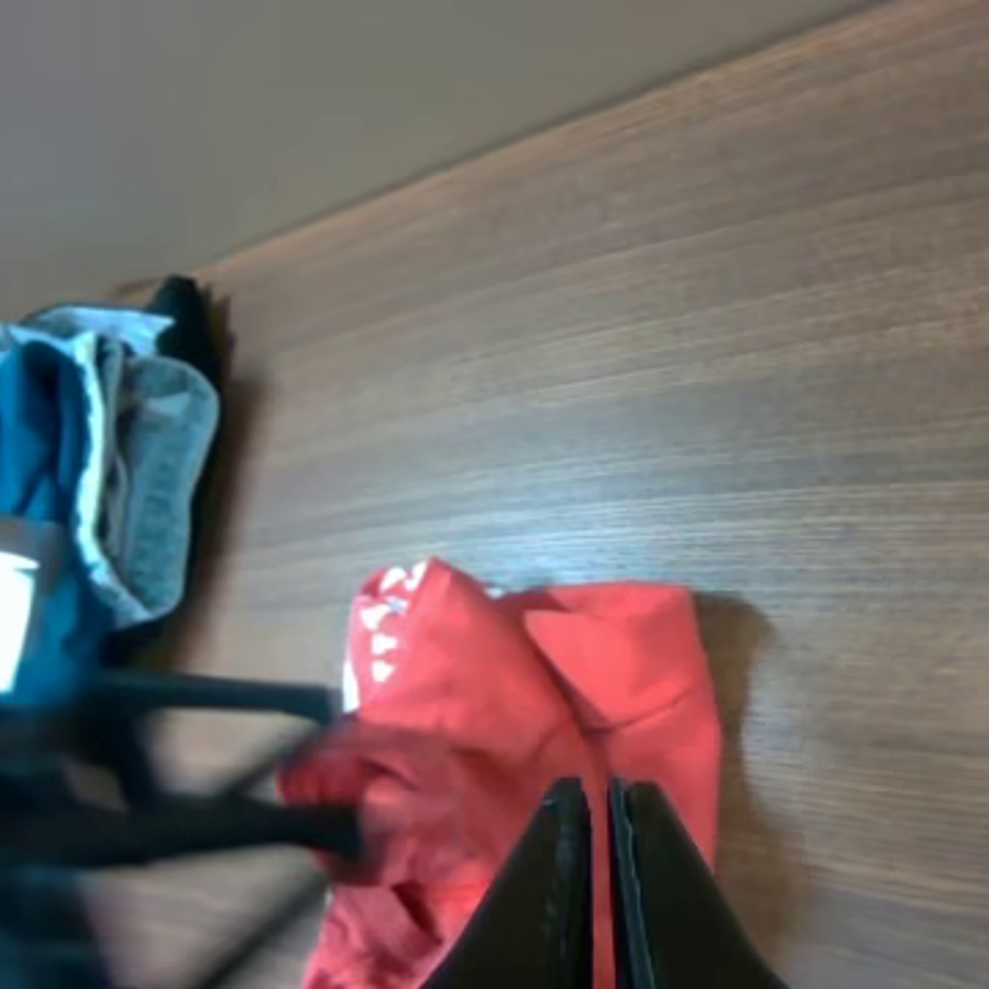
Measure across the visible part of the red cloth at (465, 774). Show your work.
Real size ≈ 16.1 cm
Endpoints: (281, 774), (718, 774)
Size in the image = 718 − 281 = 437 px
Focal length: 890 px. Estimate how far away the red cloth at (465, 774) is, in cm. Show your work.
Depth = focal length × real size ÷ size in the image = 890 × 16.1 ÷ 437 = 32.8 cm
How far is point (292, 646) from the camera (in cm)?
52.2
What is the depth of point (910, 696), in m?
0.323
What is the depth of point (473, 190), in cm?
54.1
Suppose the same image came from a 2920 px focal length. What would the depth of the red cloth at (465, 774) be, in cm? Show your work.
Depth = focal length × real size ÷ size in the image = 2920 × 16.1 ÷ 437 = 107.6 cm
